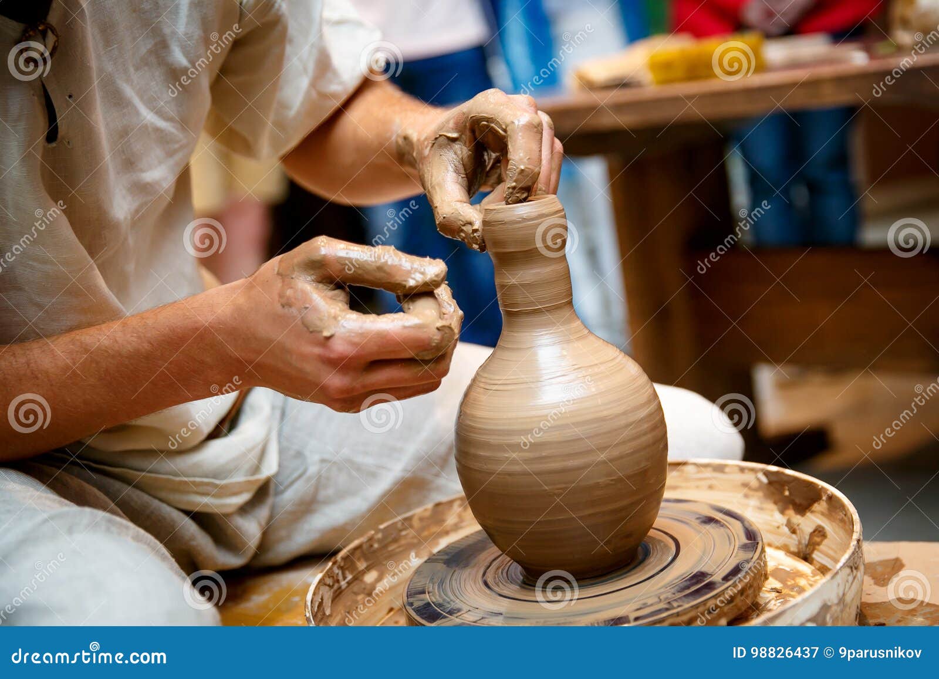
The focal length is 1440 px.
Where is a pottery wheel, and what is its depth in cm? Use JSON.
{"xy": [633, 594], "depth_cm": 94.6}
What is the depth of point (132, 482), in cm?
112.2
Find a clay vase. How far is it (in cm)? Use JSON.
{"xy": [555, 415], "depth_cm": 95.3}
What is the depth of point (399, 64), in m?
2.00
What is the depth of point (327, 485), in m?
1.20
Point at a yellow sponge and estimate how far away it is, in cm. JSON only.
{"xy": [708, 59], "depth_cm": 169.8}
